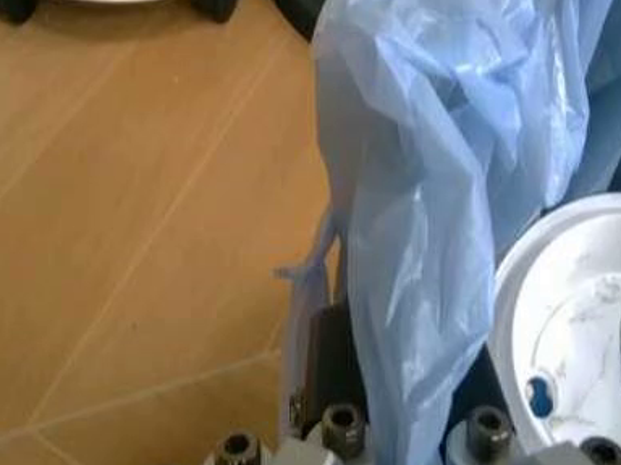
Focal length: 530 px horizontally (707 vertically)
**Question:** Check which of the blue bag at pixel <452, 228> and pixel <552, 320> is farther from the camera.
**Answer:** It's pixel <552, 320>.

**Question:** Range to pixel <39, 128>? I need it in cm.
**Answer:** The depth is 57.2 centimeters.

**Question:** depth from camera for pixel <595, 377>
I need it in cm.
**Answer:** 14.6 centimeters.

**Question:** Checking: how far is pixel <41, 323> from the blue bag at pixel <452, 228>? I need it in cm.
**Answer:** ~47.7 centimeters

**Question:** If you measured from the camera, would pixel <471, 8> or pixel <41, 323> be closer?
**Answer:** Pixel <471, 8> is closest.

**Question:** From the camera, how far is pixel <385, 431>? I need it in cm.
**Answer:** Pixel <385, 431> sits about 8.9 centimeters away.

**Question:** Range to pixel <228, 99>? I need it in cm.
**Answer:** About 62.4 centimeters from the camera.

**Question:** what's the real distance pixel <471, 8> to pixel <552, 320>
I need it in cm.
**Answer:** They're about 9.1 centimeters apart.

